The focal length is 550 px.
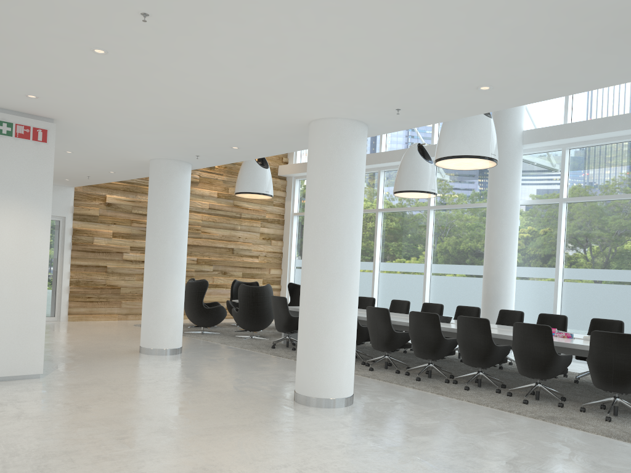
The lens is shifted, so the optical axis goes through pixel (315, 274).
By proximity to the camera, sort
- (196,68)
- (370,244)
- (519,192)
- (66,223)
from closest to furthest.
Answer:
(196,68), (519,192), (66,223), (370,244)

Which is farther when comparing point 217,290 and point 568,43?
point 217,290

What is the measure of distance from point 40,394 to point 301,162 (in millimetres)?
12049

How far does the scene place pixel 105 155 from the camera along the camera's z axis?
339 inches

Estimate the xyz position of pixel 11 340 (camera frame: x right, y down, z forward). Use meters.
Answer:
(-3.50, 0.77, 6.30)

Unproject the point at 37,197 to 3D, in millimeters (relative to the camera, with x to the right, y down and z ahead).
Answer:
(-3262, -905, 6420)

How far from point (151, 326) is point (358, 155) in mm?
4580

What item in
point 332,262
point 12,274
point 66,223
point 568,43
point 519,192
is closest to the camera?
point 568,43

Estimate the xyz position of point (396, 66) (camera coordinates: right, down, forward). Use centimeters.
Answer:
(64, -164, 431)

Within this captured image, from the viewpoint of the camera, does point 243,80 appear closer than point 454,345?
Yes

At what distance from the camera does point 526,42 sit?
376cm

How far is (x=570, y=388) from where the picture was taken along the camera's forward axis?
7663mm

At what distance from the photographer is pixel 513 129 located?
11116 millimetres

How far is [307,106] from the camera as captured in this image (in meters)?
5.47

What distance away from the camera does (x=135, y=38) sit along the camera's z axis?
13.3ft

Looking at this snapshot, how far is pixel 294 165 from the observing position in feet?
52.5

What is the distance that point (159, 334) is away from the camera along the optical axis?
28.2 feet

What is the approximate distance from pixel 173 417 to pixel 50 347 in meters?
4.75

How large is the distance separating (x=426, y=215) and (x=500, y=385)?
261 inches

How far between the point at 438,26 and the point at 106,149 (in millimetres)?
6047

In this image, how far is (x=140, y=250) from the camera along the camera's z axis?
13.7 m

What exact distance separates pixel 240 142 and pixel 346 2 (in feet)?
13.3
